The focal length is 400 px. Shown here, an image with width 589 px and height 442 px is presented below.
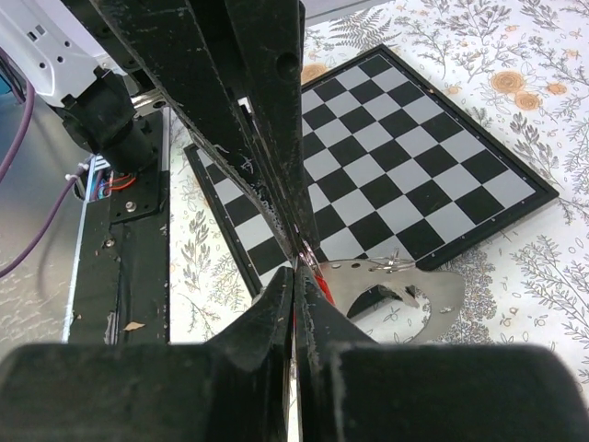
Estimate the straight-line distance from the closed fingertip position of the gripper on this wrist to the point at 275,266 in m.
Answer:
0.272

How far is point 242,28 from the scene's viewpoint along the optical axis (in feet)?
0.366

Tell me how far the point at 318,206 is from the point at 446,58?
0.974ft

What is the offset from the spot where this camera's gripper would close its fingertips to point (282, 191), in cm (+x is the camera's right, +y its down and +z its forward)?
(-0.4, -3.1, 0.2)

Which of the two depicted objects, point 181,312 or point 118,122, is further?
point 118,122

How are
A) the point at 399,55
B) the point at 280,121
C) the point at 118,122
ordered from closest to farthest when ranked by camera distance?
the point at 280,121 < the point at 118,122 < the point at 399,55

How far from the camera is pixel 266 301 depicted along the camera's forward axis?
0.345ft

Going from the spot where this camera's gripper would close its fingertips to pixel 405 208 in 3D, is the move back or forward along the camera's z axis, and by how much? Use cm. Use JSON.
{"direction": "forward", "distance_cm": 26.9}

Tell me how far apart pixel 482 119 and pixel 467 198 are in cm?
13.4

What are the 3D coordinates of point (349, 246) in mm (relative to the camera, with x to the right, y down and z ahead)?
(56, 26, 411)

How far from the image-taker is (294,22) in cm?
11.6

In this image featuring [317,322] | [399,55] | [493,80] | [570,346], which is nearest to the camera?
[317,322]

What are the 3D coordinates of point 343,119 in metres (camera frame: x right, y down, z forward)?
(0.062, -0.128, 0.503)

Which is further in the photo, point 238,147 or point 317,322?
point 238,147

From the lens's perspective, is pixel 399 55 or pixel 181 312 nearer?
pixel 181 312

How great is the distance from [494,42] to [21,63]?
1.887 feet

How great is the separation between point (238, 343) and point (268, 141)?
81 mm

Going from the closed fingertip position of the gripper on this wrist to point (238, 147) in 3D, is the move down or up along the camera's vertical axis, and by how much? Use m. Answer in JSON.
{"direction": "up", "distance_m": 0.045}

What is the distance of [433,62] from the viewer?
21.66 inches

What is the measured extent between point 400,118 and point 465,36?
0.196m

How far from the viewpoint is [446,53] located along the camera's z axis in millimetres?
553

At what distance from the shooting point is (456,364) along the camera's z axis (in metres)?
0.032

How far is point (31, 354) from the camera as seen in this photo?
3.3 centimetres

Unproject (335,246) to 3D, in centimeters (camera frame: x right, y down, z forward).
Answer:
(4.2, 2.6, 41.4)

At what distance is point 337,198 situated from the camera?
0.444 metres

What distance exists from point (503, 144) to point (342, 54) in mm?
273

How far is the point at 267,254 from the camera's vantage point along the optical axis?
0.428 m
